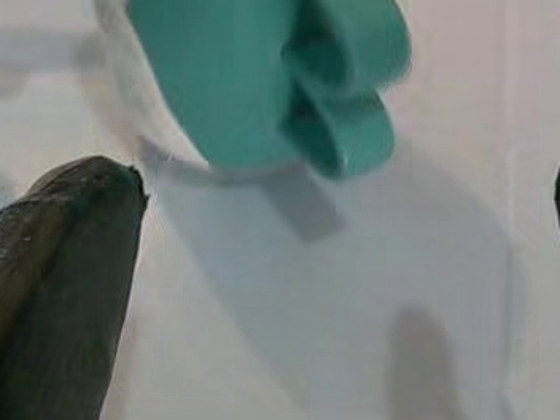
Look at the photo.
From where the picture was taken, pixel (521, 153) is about 0.22 meters away.
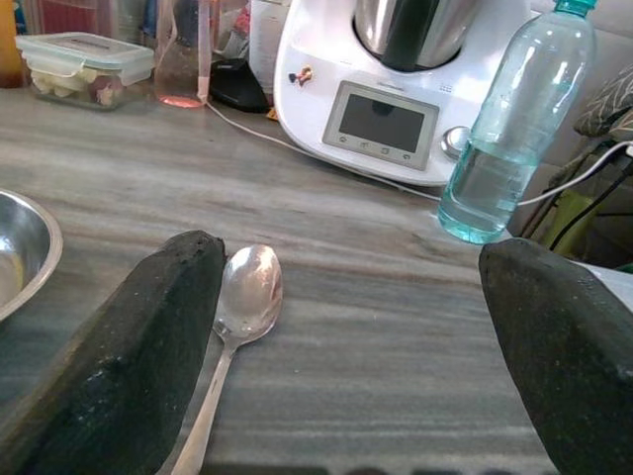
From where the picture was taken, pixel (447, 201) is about 0.40 meters away.
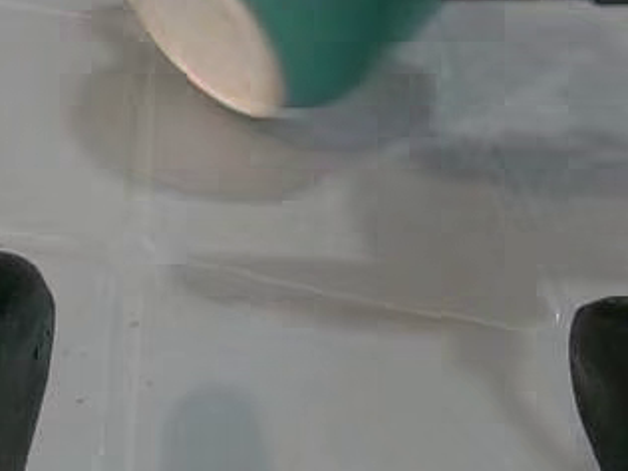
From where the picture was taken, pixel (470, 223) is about 0.22 meters away.
